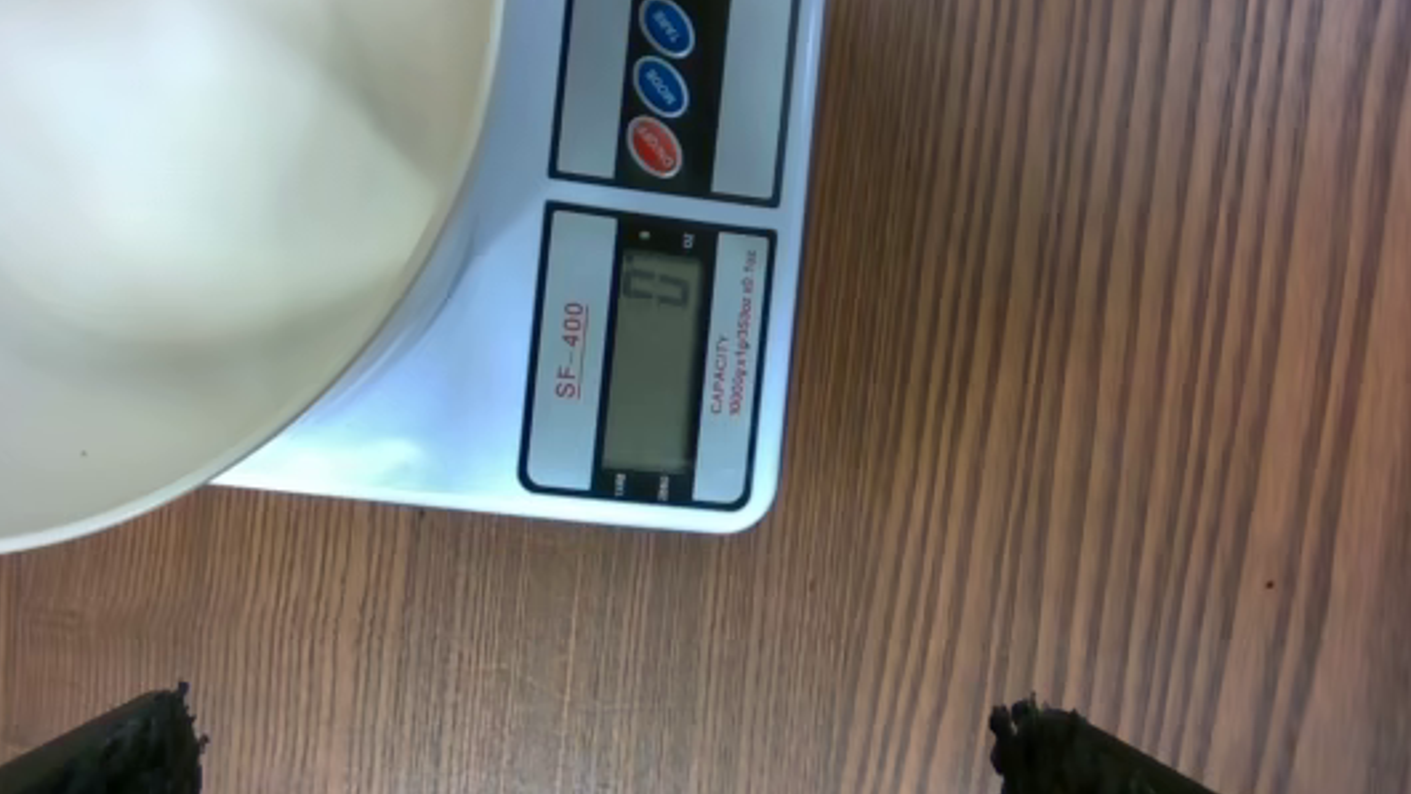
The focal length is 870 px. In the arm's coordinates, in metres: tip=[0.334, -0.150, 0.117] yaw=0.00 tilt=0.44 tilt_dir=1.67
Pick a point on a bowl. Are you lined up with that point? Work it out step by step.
Bowl: at (89, 198)
Where the gripper would land: (640, 563)
Gap right in the picture: about -0.118 m
Gap up in the picture: about 0.083 m
Picture right, in the arm's axes = (cos(yaw), sin(yaw)) = (cos(0.00), sin(0.00)) = (1.000, 0.000)
Picture up, in the arm's axes = (-sin(yaw), cos(yaw)) = (0.000, 1.000)
Move = gap right * picture right + gap up * picture up = -0.118 * (1.000, 0.000) + 0.083 * (0.000, 1.000) = (-0.118, 0.083) m
New position = tip + move = (0.334, -0.150) + (-0.118, 0.083) = (0.216, -0.067) m
Distance to move = sqrt((-0.118)^2 + 0.083^2) = 0.144 m
Lined up (within 0.02 m)? 0.144 >= 0.02, so no
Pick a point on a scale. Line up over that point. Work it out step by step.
Scale: at (658, 358)
Where the gripper would land: (640, 563)
Gap right in the picture: about 0.004 m
Gap up in the picture: about 0.051 m
Picture right, in the arm's axes = (cos(yaw), sin(yaw)) = (cos(0.00), sin(0.00)) = (1.000, 0.000)
Picture up, in the arm's axes = (-sin(yaw), cos(yaw)) = (0.000, 1.000)
Move = gap right * picture right + gap up * picture up = 0.004 * (1.000, 0.000) + 0.051 * (0.000, 1.000) = (0.004, 0.051) m
New position = tip + move = (0.334, -0.150) + (0.004, 0.051) = (0.338, -0.099) m
Distance to move = sqrt(0.004^2 + 0.051^2) = 0.051 m
Lined up before moving (within 0.02 m)? 0.051 >= 0.02, so no
